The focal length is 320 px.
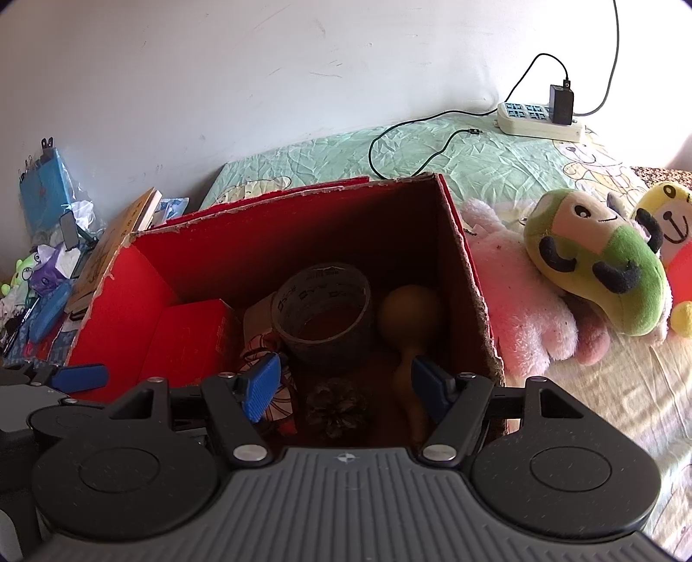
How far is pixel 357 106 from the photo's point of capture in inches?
22.05

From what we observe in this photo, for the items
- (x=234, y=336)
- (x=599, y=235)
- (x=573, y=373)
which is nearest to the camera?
(x=599, y=235)

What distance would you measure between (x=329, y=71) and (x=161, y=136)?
0.385 m

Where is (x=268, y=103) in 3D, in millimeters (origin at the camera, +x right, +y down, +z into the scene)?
(-156, -346, 545)

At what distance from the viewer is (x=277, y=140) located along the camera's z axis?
1.991 feet

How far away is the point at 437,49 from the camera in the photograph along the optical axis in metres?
0.467

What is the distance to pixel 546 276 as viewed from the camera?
213 millimetres

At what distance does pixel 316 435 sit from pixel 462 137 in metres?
0.515

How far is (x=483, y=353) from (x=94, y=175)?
90.1 centimetres

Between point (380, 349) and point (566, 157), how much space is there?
0.448m

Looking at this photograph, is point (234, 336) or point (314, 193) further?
point (234, 336)

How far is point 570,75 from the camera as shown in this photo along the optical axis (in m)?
0.462

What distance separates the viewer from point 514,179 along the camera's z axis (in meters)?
0.403

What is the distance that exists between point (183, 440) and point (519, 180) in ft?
1.563

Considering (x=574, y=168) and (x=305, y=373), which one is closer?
(x=305, y=373)

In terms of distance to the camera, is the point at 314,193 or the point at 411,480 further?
the point at 314,193

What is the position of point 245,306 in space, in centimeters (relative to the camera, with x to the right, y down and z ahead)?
(-11.5, 2.8, 34.6)

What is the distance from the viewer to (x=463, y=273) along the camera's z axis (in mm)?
164

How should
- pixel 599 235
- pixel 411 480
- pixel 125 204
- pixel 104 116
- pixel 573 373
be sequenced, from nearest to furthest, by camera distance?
pixel 411 480, pixel 599 235, pixel 573 373, pixel 104 116, pixel 125 204

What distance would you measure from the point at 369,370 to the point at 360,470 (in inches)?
8.50

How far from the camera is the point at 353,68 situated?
1.643 ft

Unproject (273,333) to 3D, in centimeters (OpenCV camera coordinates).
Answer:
(-6.2, 4.4, 26.1)

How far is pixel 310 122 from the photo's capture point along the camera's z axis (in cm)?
58.2
